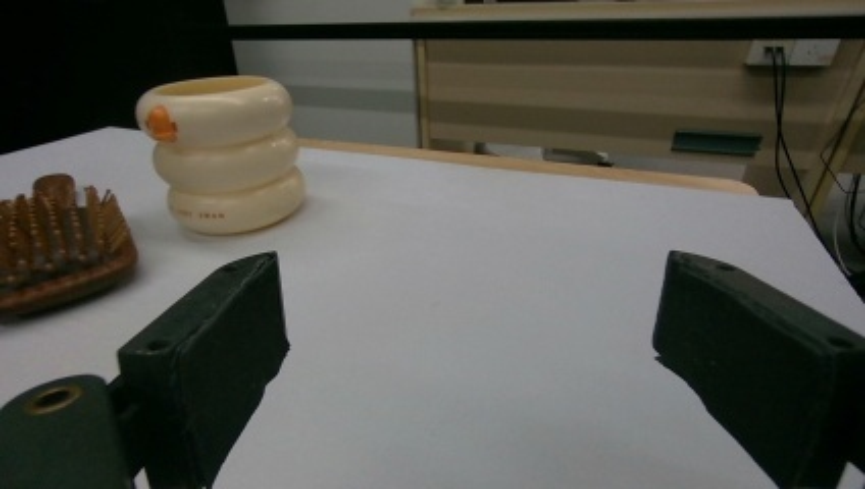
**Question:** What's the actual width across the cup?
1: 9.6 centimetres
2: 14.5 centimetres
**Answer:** 1

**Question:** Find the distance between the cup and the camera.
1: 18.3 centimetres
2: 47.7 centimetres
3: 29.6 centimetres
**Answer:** 3

